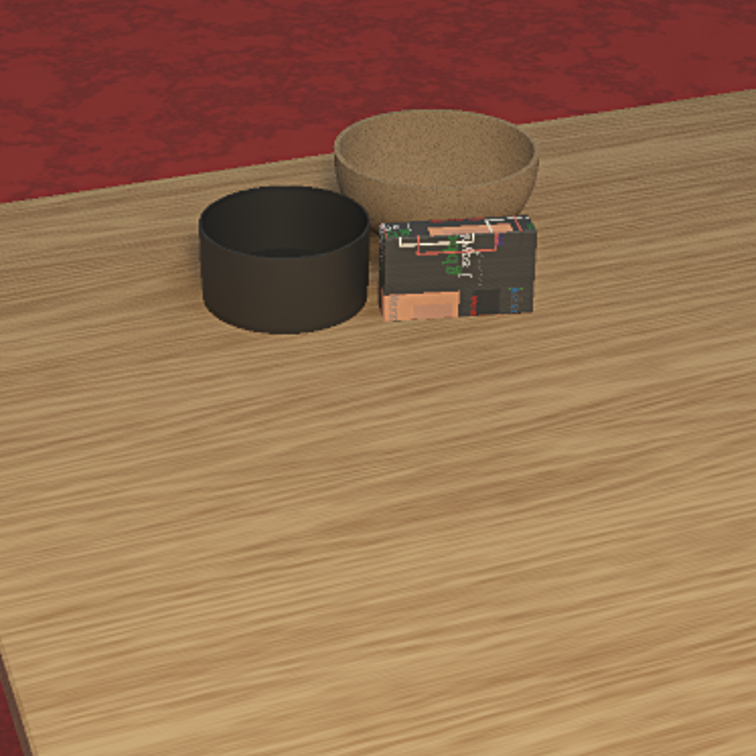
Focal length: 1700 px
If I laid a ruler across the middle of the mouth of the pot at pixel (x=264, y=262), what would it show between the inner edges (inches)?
4
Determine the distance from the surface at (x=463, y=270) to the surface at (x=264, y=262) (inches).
5
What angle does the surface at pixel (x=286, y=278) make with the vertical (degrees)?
0
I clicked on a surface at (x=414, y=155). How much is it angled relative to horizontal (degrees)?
67
